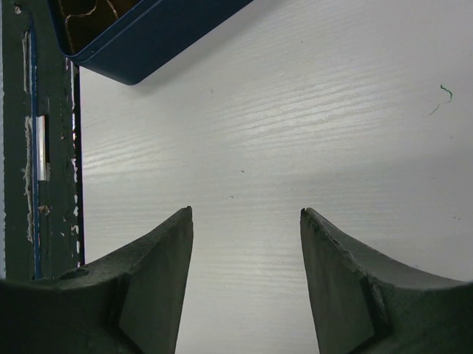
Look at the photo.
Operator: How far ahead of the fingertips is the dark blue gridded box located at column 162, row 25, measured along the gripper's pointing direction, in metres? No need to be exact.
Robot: Approximately 0.15 m.
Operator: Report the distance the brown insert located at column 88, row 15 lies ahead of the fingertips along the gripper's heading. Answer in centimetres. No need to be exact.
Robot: 18 cm.
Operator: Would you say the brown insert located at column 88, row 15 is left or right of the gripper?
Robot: From what I can see, left.
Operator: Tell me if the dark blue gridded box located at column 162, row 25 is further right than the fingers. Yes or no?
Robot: no
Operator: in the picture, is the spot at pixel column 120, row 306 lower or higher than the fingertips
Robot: In the picture, the spot at pixel column 120, row 306 appears lower than the fingertips.
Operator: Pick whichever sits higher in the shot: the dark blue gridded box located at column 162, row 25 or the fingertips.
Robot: In the shot, the dark blue gridded box located at column 162, row 25 appears higher than the fingertips.
